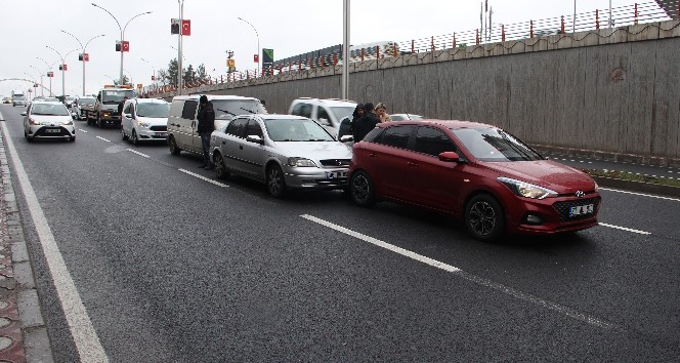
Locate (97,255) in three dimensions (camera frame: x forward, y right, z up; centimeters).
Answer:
(634, -264, -81)

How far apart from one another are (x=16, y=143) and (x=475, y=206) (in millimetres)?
18904

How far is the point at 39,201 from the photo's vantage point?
376 inches

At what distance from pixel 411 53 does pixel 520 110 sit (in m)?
8.89

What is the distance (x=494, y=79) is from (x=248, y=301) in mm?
23147

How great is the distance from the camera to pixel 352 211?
9250 millimetres

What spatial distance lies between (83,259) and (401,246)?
3.54 meters

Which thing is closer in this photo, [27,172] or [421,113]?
[27,172]

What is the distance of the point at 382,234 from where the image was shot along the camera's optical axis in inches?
300

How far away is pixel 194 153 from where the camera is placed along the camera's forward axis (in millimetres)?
16016

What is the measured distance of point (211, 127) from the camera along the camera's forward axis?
14500 millimetres

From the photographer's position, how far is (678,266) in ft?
20.5

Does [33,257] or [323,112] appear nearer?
[33,257]

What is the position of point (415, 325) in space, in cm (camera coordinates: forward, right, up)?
(445, 57, -110)

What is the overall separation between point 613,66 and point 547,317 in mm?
18681

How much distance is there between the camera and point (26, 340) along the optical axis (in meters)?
3.96

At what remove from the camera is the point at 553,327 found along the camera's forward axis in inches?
174

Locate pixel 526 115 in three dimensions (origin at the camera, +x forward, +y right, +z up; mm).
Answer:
(24359, 7821, 2764)

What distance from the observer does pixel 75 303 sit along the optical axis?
15.9ft

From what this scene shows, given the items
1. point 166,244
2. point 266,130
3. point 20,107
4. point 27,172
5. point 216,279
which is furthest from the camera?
point 20,107

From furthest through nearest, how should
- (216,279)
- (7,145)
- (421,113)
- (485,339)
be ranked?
(421,113)
(7,145)
(216,279)
(485,339)

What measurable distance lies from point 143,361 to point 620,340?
3308 mm

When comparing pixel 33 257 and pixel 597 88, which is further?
pixel 597 88
